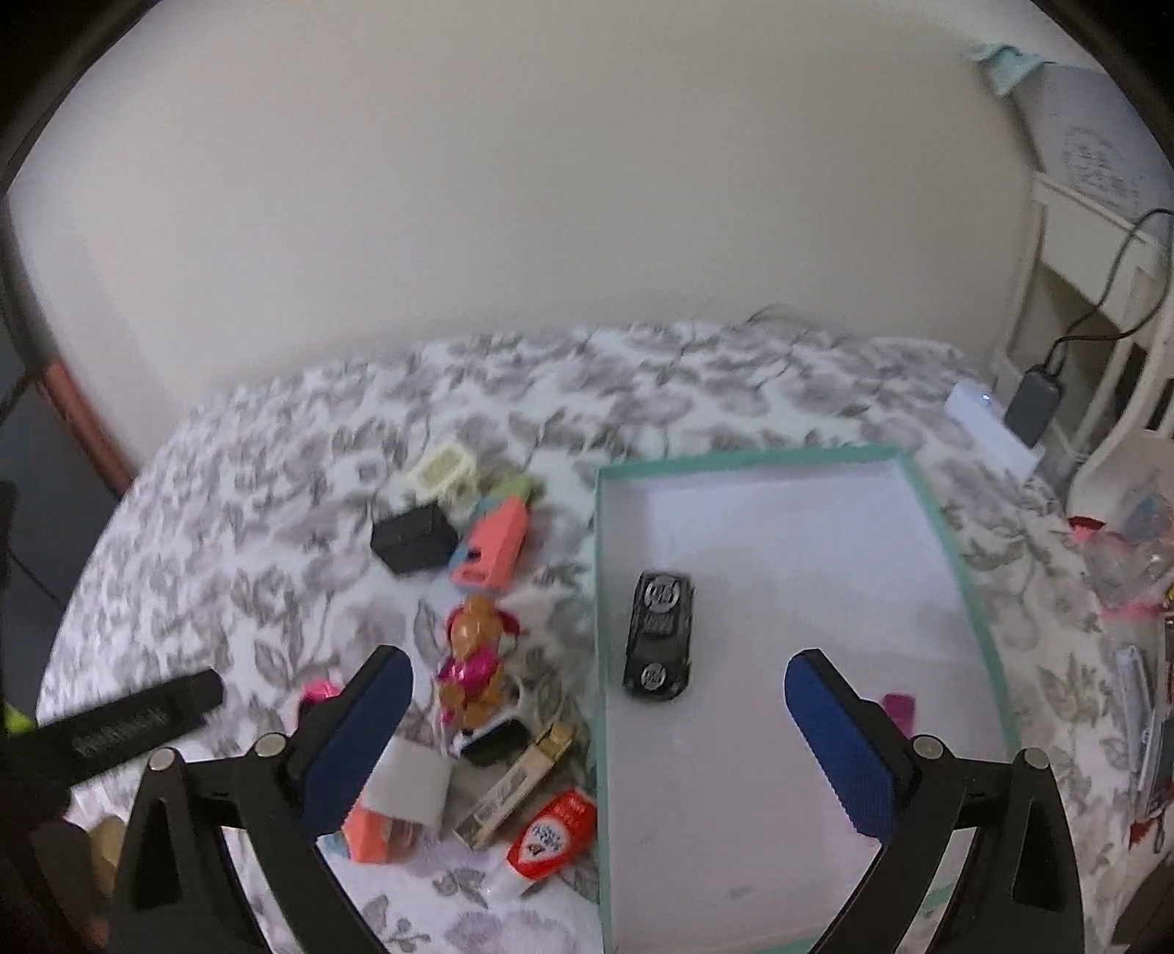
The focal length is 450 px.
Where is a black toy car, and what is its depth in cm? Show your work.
Pixel: (659, 635)
Edges: (653, 701), (667, 571)
Span in the image = √((667 − 653)² + (701 − 571)²) = 131 px
True span ≈ 7.0 cm
Distance = focal length × true span / span in the image = 450 × 7.0 / 131 = 24.0 cm
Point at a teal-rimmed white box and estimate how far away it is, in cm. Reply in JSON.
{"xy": [947, 536], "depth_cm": 23.0}
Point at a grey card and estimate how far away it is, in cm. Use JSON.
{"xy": [408, 789], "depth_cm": 17.8}
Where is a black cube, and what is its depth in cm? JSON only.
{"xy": [413, 539], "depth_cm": 27.4}
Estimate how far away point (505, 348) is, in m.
0.48
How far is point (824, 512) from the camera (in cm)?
28.6
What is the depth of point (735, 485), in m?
0.31
